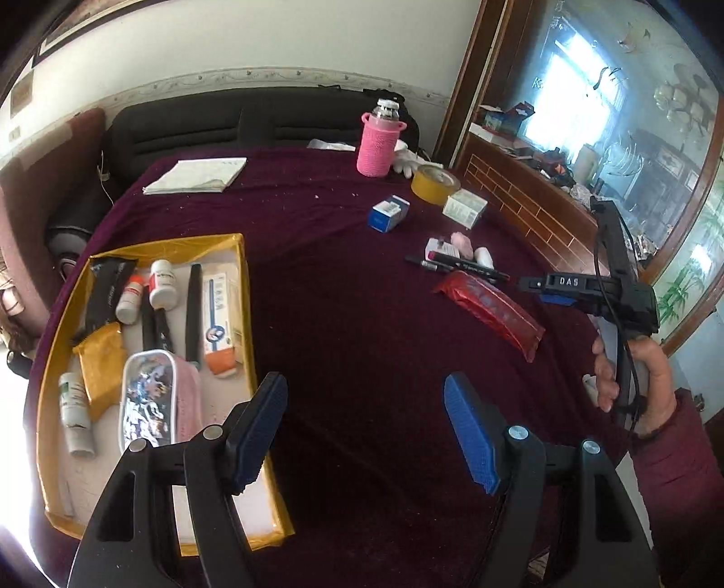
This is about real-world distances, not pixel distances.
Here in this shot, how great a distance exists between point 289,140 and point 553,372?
4.770 feet

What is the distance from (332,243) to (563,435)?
399 mm

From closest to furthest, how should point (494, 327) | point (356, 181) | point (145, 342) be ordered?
point (145, 342) < point (494, 327) < point (356, 181)

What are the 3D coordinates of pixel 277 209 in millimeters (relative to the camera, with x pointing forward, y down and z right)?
(419, -158, -140)

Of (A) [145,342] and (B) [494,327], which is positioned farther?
(B) [494,327]

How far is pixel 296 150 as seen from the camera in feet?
2.013

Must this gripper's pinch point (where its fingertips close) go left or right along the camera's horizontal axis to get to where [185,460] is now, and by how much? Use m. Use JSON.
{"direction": "left", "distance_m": 0.050}

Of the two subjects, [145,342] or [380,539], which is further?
[145,342]

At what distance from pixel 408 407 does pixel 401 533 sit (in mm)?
117

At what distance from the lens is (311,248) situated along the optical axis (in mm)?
367

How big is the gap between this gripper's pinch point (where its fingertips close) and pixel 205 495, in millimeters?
92

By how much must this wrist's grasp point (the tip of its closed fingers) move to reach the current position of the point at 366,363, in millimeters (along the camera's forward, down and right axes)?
(137, 21, 3)

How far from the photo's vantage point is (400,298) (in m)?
0.338

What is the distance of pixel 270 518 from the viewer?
0.497 feet

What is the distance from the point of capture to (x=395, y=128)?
1.645ft

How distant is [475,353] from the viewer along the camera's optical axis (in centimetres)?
30.4

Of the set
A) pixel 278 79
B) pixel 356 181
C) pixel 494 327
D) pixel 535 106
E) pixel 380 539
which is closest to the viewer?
pixel 380 539

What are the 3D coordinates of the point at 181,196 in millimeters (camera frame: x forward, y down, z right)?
(401, -201, -334)

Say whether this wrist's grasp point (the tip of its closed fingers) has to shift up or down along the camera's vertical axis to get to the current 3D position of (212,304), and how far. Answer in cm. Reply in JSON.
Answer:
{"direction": "up", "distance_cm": 3.7}

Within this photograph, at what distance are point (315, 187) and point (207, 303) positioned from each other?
33.8cm

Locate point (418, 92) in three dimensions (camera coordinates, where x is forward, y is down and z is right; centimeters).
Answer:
(140.2, -140.5, 36.5)

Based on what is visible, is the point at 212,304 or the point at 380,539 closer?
the point at 380,539

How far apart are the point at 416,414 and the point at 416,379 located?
0.037 meters

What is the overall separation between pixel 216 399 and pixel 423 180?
540mm

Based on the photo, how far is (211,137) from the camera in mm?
1048

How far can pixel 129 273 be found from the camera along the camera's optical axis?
234mm

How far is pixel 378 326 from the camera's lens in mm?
302
